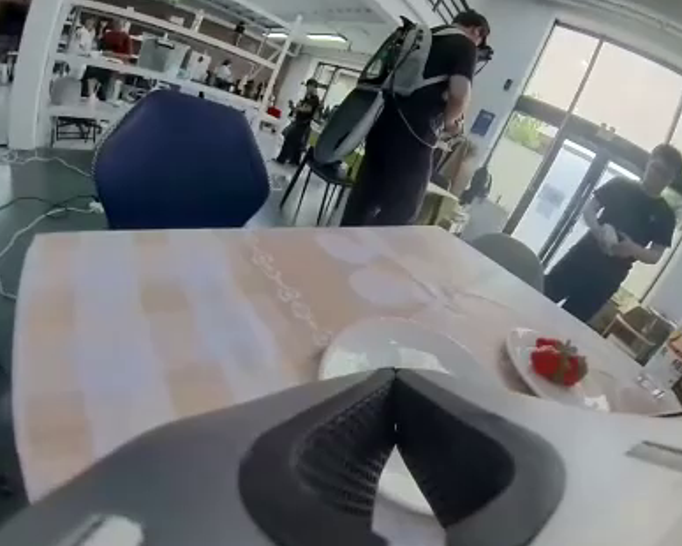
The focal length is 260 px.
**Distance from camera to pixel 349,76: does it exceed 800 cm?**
Nope.

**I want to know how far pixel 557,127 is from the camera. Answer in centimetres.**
About 286.0 cm.

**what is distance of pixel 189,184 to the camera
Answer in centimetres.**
About 55.0 cm.

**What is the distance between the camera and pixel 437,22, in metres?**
About 2.629 m.

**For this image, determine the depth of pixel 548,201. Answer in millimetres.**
About 3256 mm.

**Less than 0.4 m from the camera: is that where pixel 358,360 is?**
Yep.

